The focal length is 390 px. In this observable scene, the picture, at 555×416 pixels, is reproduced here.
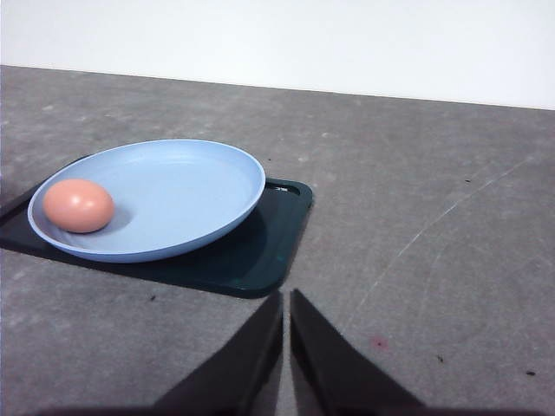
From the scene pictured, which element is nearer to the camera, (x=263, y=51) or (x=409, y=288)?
(x=409, y=288)

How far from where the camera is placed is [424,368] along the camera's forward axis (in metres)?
0.240

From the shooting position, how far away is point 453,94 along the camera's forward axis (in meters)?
0.675

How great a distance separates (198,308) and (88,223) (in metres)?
0.117

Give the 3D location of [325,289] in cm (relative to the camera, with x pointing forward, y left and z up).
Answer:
(29.4, -3.0, -6.1)

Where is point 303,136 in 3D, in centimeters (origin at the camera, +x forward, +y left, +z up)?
(53.7, -2.5, 9.7)

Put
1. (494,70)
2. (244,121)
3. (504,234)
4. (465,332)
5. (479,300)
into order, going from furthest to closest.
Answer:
(494,70)
(244,121)
(504,234)
(479,300)
(465,332)

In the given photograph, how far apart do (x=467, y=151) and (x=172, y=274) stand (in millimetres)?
404

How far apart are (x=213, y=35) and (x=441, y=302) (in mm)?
612

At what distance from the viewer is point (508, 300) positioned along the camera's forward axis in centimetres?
28.9

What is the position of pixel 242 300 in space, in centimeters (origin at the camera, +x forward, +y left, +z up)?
(28.2, 3.1, -6.7)

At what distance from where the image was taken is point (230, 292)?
0.284 meters

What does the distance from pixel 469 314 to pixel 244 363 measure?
245 millimetres

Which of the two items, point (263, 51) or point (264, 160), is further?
point (263, 51)

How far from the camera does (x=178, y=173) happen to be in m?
0.408

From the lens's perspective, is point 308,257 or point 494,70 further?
point 494,70

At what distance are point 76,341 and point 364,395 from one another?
0.238 meters

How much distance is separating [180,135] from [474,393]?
0.442 meters

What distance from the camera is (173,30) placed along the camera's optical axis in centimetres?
71.5

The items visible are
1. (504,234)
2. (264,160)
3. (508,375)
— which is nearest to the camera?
(508,375)

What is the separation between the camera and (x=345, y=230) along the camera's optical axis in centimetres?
35.6

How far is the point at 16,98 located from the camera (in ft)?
2.100

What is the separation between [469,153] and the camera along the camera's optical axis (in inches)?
19.79
